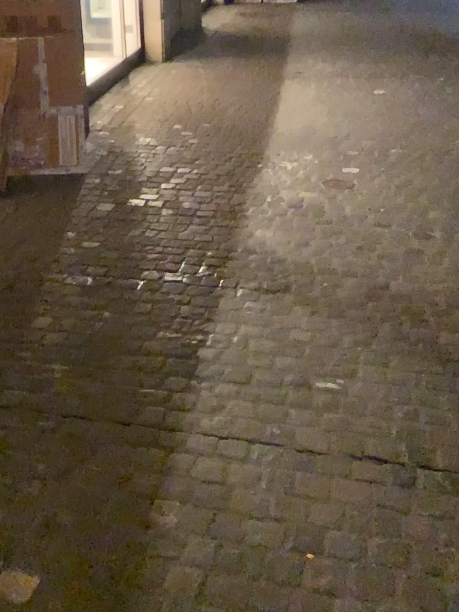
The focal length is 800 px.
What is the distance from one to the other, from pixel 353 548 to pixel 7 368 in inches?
51.3

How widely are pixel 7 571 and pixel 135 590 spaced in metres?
0.30

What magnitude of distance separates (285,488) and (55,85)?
3.30m

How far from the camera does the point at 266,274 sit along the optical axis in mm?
3386

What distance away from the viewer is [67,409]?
2461mm

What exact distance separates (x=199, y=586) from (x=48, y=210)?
263 centimetres

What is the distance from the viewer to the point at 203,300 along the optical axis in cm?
315

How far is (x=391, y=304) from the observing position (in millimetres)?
3159

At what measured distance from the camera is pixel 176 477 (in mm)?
2192

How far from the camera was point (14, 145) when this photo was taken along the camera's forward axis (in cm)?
461

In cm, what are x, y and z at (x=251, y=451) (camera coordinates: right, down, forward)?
(6, 41, 231)

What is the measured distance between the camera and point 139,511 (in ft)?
6.79

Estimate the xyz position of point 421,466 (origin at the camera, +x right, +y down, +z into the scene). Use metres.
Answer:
(0.52, 0.43, 2.26)

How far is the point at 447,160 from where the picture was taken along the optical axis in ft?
16.2

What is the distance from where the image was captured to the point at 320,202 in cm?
421

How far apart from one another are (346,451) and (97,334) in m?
1.04

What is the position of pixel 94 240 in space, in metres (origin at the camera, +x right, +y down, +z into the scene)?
(-0.63, -0.31, 3.71)
